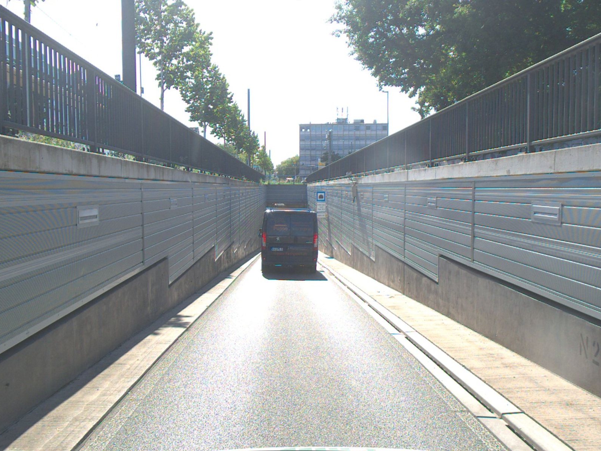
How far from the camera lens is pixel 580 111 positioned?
6.27 meters

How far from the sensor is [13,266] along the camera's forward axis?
4.49 metres

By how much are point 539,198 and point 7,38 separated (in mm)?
5498

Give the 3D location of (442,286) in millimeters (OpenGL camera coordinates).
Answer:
(2518, -1024, -10799)

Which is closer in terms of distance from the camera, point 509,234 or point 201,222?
point 509,234

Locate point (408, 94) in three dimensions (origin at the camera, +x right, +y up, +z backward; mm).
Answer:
(8245, 9571, -46498)

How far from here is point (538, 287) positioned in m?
6.80

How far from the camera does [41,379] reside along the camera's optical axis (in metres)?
4.95

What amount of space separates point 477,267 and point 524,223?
1.82 meters

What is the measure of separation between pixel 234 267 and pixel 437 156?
46.2ft

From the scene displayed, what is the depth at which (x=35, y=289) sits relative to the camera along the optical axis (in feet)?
15.8

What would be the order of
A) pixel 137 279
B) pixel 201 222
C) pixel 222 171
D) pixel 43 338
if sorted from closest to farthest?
1. pixel 43 338
2. pixel 137 279
3. pixel 201 222
4. pixel 222 171

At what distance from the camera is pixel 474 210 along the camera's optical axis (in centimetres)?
904

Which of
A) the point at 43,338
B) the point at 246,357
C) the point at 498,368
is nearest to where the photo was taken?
the point at 43,338

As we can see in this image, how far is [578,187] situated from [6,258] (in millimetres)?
5084

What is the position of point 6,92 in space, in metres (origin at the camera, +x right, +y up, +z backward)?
(-2.38, 1.03, -4.90)

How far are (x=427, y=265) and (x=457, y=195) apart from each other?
2.38m

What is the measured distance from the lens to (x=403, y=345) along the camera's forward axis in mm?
8257

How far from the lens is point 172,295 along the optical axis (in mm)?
11019

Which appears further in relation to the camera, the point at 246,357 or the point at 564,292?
the point at 246,357

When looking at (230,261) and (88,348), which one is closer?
(88,348)

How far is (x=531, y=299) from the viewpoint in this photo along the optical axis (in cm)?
698

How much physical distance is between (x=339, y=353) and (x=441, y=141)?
18.2 ft
